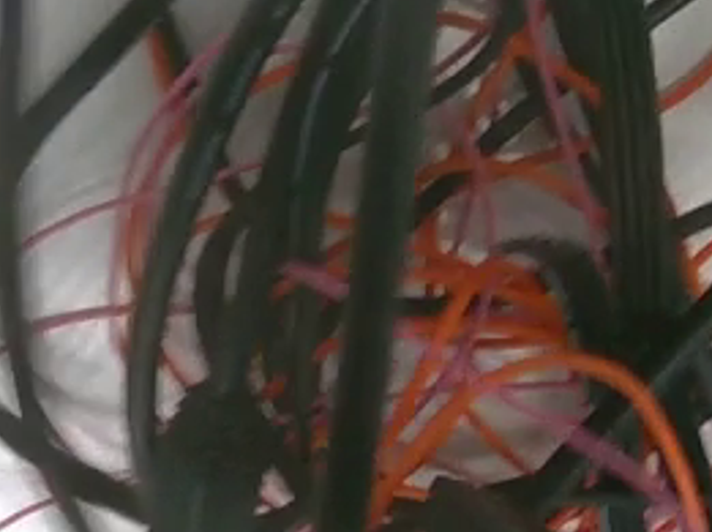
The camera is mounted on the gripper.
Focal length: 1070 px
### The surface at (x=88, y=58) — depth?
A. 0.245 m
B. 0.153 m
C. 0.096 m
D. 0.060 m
B

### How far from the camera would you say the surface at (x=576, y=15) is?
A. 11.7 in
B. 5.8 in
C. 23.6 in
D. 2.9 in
B

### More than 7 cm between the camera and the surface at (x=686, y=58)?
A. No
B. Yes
B

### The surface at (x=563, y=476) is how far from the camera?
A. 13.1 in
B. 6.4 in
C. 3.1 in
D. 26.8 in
B

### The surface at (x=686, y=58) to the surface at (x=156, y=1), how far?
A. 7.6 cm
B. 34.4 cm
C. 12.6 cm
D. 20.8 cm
A

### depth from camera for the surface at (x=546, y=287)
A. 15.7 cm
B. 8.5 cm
A

